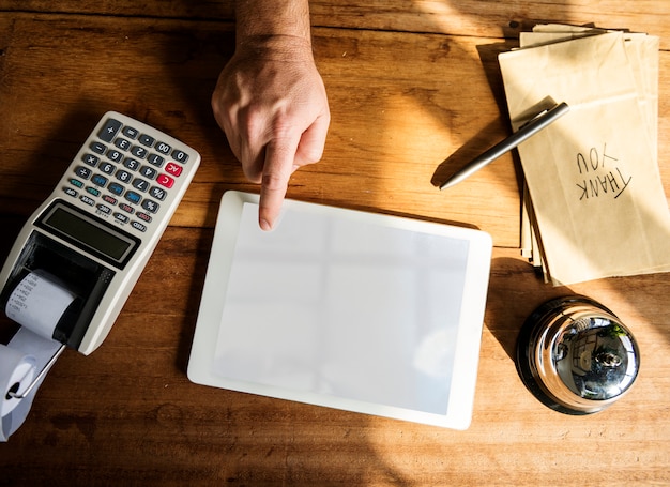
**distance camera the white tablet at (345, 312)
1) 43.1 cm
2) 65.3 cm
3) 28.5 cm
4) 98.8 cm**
2

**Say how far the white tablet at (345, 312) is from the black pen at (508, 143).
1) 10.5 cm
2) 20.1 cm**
2

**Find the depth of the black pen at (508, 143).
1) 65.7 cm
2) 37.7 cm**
1

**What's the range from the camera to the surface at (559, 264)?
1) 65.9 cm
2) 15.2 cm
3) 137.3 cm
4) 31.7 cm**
1

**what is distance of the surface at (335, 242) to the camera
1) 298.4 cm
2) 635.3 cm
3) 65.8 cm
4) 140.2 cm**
3

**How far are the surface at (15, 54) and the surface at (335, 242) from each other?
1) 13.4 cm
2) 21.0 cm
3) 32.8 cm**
3

